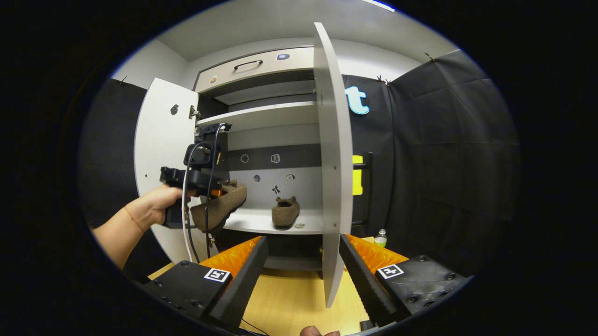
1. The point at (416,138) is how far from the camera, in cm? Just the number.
74.4
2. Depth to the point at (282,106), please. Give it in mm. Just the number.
438
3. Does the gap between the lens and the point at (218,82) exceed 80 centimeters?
no
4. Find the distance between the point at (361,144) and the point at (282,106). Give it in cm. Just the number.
74.2
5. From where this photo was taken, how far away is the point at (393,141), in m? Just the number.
0.972
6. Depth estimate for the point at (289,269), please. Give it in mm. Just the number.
471
